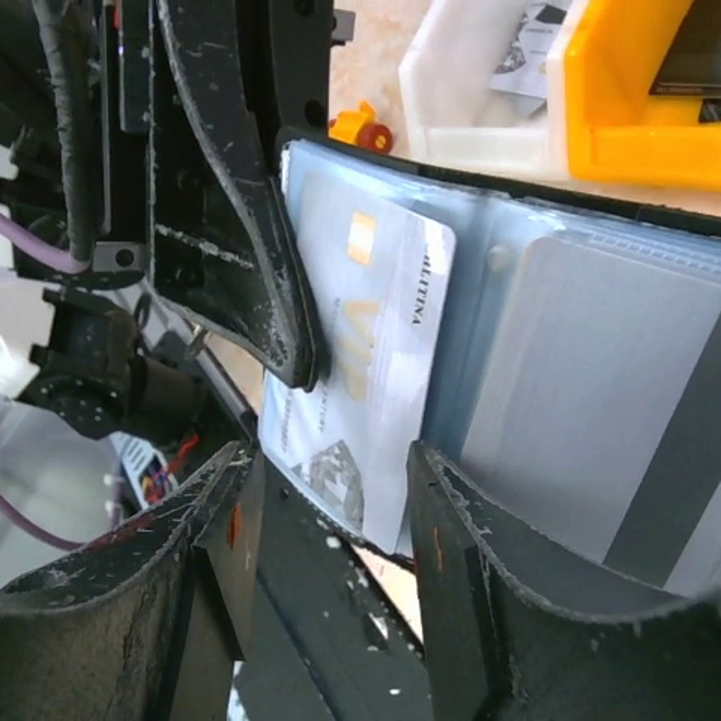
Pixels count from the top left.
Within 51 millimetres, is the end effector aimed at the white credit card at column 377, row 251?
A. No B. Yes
B
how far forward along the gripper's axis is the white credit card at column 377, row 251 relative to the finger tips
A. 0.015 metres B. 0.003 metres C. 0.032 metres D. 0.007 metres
C
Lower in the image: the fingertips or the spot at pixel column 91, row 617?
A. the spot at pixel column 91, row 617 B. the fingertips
A
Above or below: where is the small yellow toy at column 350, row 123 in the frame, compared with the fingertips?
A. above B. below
A
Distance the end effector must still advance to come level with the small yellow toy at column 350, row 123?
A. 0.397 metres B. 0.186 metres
A
